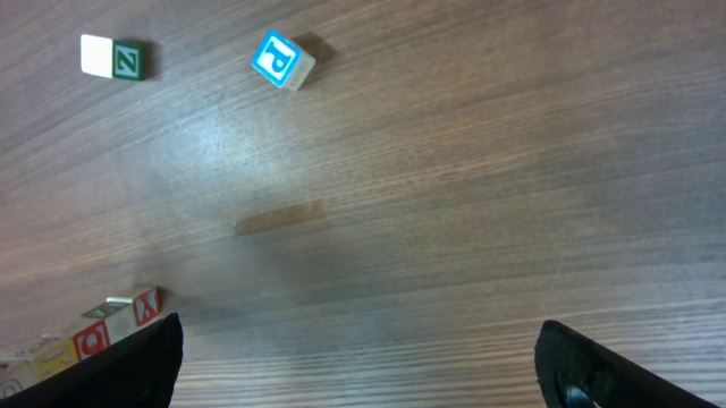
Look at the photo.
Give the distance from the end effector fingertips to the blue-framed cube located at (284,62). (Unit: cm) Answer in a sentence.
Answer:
Distance from the claw tips to the blue-framed cube located at (284,62) is estimated at 21.7 centimeters.
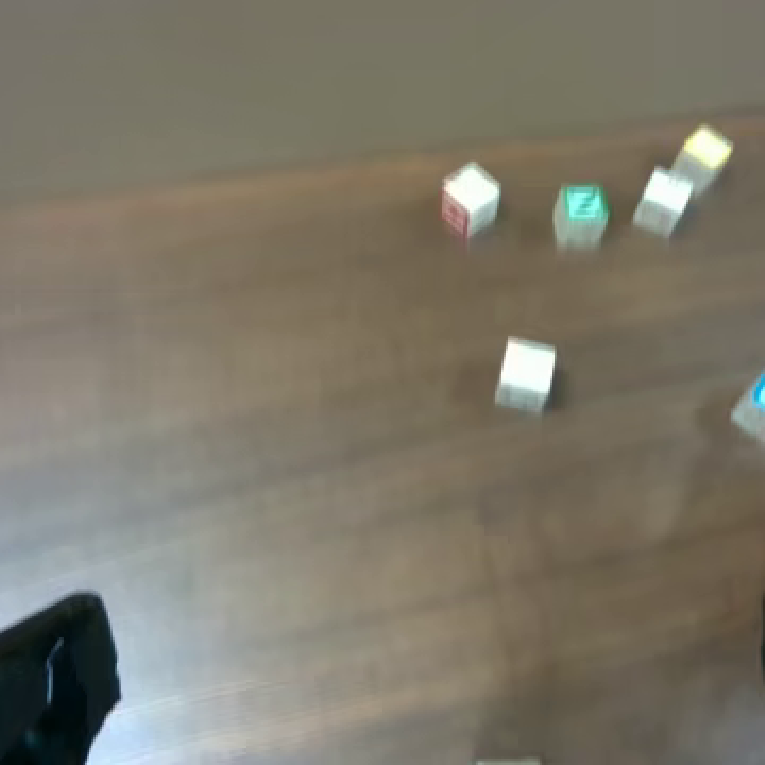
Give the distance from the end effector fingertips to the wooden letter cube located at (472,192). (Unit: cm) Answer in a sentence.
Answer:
Distance from the claw tips to the wooden letter cube located at (472,192) is estimated at 41.4 centimeters.
